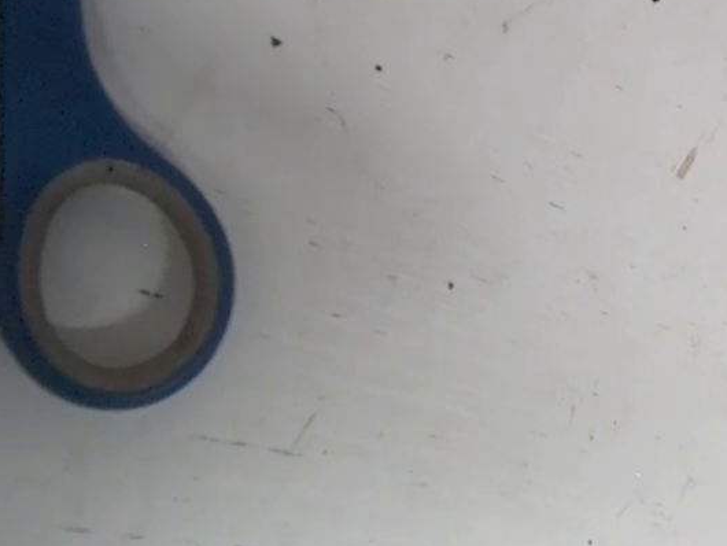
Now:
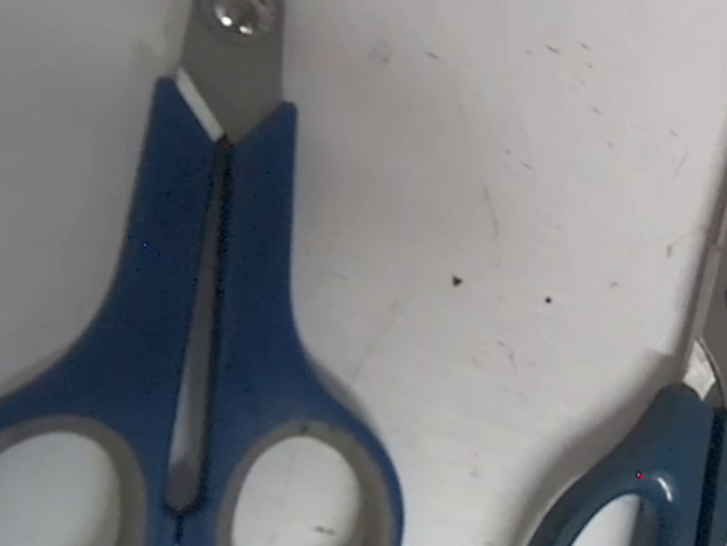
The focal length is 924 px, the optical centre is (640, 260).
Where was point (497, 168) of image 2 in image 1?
out of view
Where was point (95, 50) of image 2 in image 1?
out of view
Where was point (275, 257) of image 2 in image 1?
out of view
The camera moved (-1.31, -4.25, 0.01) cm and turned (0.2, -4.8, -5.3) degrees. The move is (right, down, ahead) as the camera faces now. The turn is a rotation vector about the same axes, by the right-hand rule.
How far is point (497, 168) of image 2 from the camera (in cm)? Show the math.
Same point in image 1: out of view, so can't triangulate
Estimated depth ~ 16.5 cm
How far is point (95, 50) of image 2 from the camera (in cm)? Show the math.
Same point in image 1: out of view, so can't triangulate
Estimated depth ~ 13.2 cm
